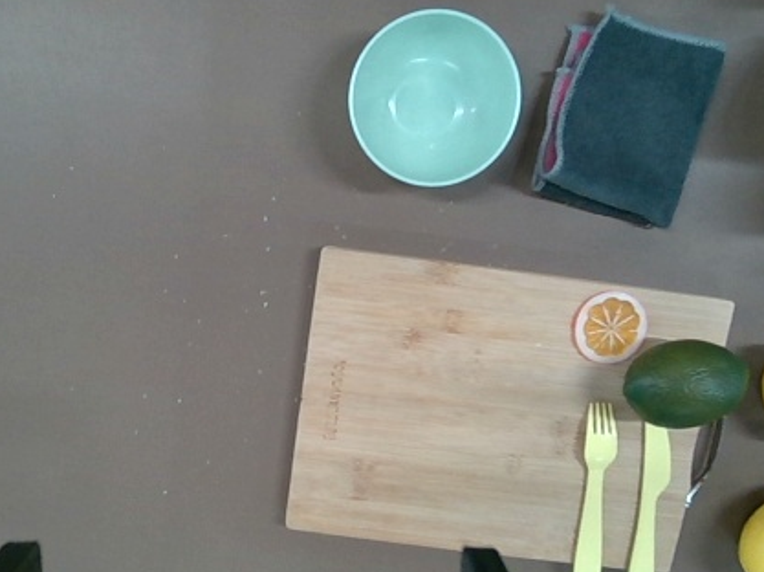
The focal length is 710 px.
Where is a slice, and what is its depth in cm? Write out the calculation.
Position in the image: (612, 319)
Opposite edges: (574, 326), (645, 326)
Span in the image = 645 - 574 = 71 px
Physical span ≈ 5.6 cm
Distance = focal length × physical span / span in the image = 710 × 5.6 / 71 = 56.0 cm
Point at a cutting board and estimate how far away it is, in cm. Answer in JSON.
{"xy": [449, 389], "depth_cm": 56.9}
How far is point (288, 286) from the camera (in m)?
0.57
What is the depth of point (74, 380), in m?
0.59
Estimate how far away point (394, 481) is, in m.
0.58
